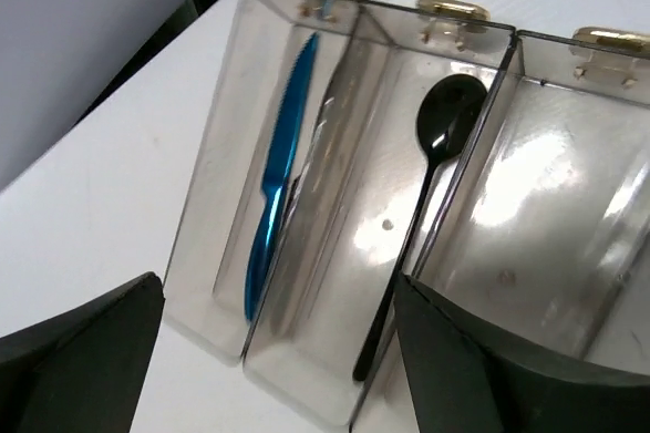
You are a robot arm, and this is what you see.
depth to the bins located at 539,209: 246 mm
the bins located at 539,209 offset from gripper (L/R): 145 mm right
